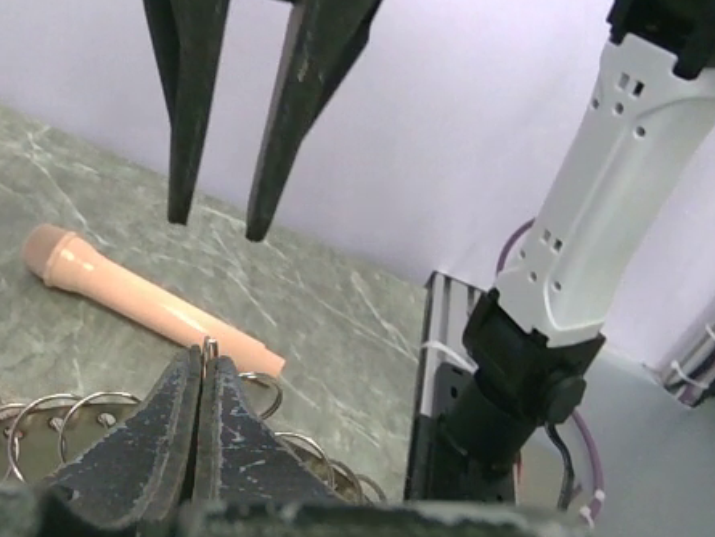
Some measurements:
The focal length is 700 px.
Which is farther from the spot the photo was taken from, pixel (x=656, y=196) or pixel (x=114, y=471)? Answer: pixel (x=656, y=196)
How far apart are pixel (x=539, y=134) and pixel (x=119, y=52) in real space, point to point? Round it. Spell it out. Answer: forty-seven centimetres
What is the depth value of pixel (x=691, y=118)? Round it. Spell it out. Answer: forty-one centimetres
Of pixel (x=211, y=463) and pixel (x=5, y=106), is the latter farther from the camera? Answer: yep
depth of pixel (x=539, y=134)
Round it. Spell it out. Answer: seventy-seven centimetres
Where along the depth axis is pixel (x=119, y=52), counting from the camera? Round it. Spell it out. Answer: seventy-eight centimetres
